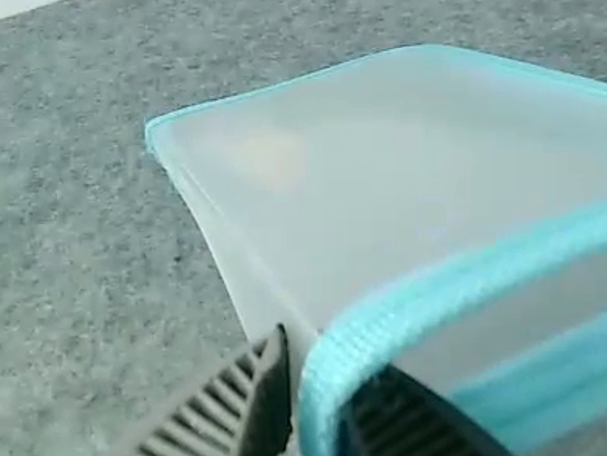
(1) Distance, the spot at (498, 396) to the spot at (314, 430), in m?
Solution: roughly 0.040m
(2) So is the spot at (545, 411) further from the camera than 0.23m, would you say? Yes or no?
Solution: no
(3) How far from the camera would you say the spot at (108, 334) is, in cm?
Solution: Somewhere near 24.9cm.
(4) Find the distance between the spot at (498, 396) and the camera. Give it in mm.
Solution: I'd estimate 127mm.
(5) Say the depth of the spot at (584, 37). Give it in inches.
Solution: 12.0in.
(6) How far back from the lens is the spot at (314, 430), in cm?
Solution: Somewhere near 10.6cm.
